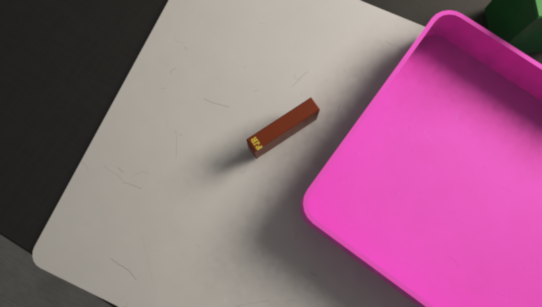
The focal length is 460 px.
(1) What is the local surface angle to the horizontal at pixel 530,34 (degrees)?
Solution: 90
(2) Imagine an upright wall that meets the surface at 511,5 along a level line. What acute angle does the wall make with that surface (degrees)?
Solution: 0
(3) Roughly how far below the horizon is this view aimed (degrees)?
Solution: 79
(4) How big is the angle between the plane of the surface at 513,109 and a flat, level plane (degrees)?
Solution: 0
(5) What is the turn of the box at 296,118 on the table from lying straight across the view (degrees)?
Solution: 34
